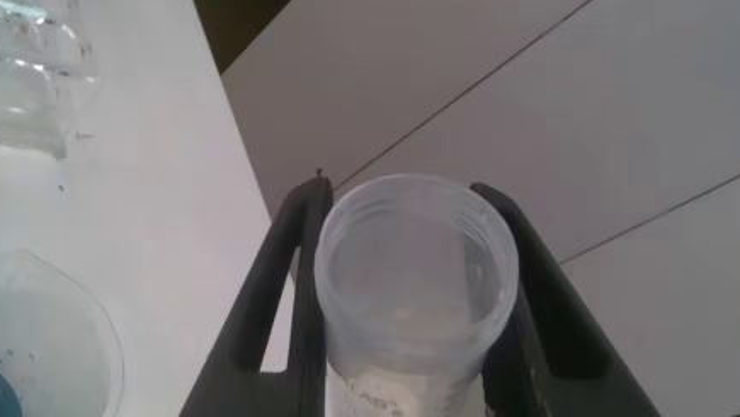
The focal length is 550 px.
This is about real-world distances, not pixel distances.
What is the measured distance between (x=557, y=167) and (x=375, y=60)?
1.514ft

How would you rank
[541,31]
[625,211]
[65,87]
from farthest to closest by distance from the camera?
[541,31]
[625,211]
[65,87]

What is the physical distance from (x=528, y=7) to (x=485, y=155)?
0.944 ft

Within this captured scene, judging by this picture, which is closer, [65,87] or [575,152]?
[65,87]

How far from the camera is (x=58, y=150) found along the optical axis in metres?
0.34

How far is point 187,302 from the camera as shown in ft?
1.18

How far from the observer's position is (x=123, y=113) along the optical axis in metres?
0.40

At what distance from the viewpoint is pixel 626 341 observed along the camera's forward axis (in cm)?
83.0

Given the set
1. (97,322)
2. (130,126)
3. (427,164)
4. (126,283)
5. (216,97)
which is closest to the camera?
(97,322)

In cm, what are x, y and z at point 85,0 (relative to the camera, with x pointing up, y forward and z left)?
(16.4, 43.2, 22.5)

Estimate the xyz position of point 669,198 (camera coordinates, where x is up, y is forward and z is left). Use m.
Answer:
(0.017, 0.942, -0.503)

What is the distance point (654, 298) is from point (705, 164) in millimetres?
250

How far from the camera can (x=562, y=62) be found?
3.406ft

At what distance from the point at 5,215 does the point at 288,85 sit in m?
1.08

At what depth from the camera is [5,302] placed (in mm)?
195

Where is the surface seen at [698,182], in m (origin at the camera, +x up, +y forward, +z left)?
(0.041, 0.920, -0.538)

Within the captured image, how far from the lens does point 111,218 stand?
347 millimetres

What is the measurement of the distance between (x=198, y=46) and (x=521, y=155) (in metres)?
0.73

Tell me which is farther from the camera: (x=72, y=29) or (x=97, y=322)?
(x=72, y=29)

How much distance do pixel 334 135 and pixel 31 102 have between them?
1.02 meters

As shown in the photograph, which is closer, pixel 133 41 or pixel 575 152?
pixel 133 41

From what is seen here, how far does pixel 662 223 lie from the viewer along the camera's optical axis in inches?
36.99

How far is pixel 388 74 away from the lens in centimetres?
122.7
